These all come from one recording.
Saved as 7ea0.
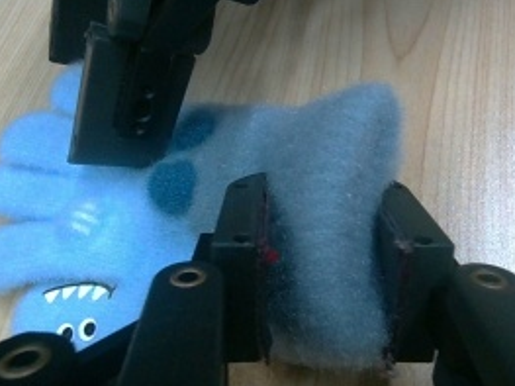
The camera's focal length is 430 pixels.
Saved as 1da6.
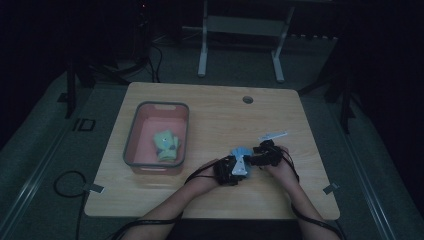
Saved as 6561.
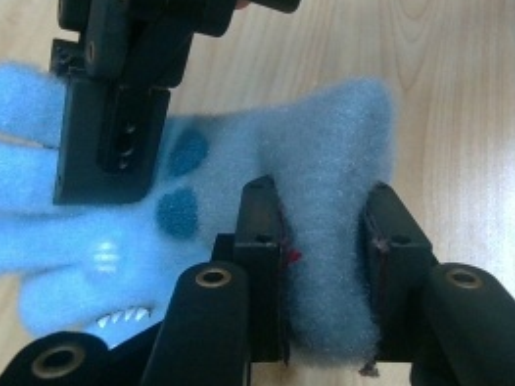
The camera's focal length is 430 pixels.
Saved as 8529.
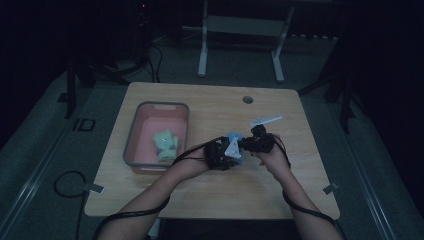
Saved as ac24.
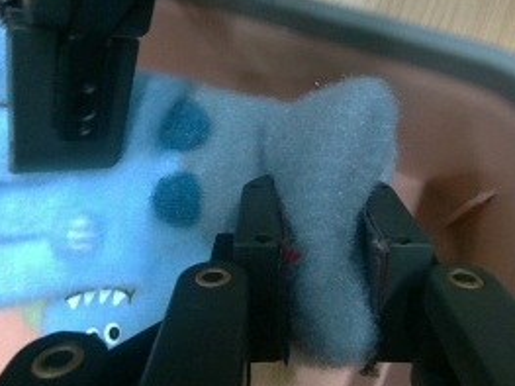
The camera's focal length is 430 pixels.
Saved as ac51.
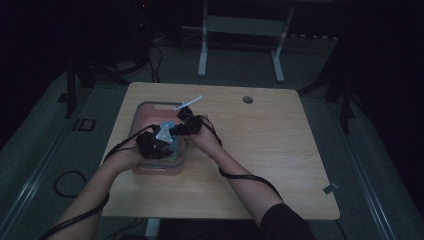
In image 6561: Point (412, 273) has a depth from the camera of 6.9cm.
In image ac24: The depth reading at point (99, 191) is 11.4cm.
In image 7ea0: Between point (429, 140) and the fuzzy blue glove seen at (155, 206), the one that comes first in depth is the fuzzy blue glove seen at (155, 206).
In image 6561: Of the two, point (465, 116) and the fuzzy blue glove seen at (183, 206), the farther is point (465, 116).
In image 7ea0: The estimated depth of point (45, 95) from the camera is 17.5cm.
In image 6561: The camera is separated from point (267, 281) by 7.0cm.
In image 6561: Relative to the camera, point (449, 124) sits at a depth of 20.2cm.
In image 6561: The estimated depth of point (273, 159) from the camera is 9.3cm.
